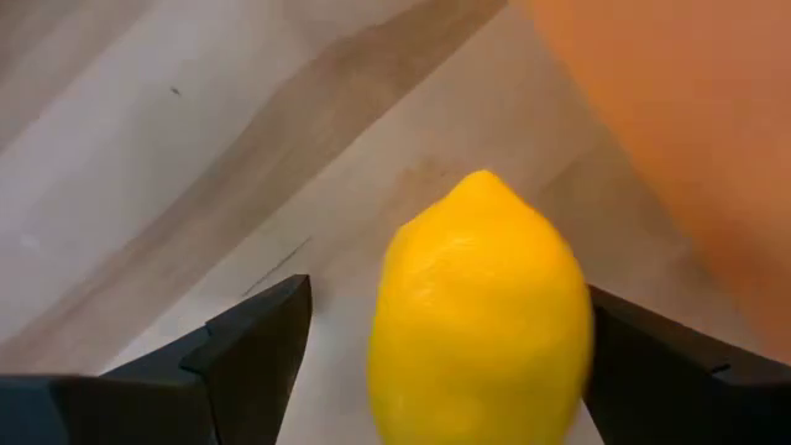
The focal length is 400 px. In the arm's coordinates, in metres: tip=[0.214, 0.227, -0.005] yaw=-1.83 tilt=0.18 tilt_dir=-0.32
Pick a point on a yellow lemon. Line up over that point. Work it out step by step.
Yellow lemon: at (482, 309)
Going straight down, the gripper lands at: (435, 295)
Gap right in the image ≈ 0.004 m
Gap up in the image ≈ 0.010 m, ignoring height (the point only appears below the landing spot because of the viewpoint)
Image right, in the arm's axes = (cos(yaw), sin(yaw)) = (cos(-1.83), sin(-1.83)) = (-0.256, -0.967)
Image up, in the arm's axes = (-sin(yaw), cos(yaw)) = (0.967, -0.256)
Move = gap right × image right + gap up × image up = 0.004 × (-0.256, -0.967) + 0.010 × (0.967, -0.256) = (0.009, -0.006) m
New position = tip + move = (0.214, 0.227) + (0.009, -0.006) = (0.223, 0.221) m
Length of the move = √(0.009² + (-0.006)²) = 0.011 m
Lined up before the move (within 0.02 m)? 0.011 < 0.02, so yes
